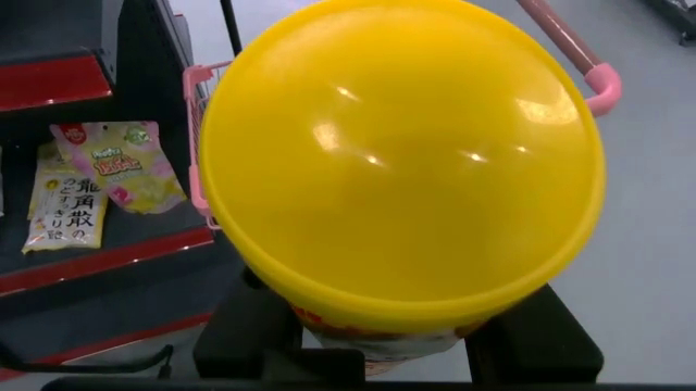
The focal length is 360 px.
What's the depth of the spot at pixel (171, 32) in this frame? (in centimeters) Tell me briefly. It's 67.5 cm away.
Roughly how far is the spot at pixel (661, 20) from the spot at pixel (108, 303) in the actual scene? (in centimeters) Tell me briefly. I'd say 305.7 cm.
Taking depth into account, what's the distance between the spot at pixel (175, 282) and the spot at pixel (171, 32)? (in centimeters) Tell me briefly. It comes to 70.5 cm.
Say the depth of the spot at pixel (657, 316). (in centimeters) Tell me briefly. I'd estimate 124.9 cm.
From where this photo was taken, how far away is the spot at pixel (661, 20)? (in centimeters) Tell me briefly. About 208.1 cm from the camera.
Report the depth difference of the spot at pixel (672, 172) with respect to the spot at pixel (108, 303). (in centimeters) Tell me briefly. by 60.1 cm
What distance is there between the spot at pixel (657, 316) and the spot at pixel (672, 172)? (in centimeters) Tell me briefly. The distance is about 76.2 cm.
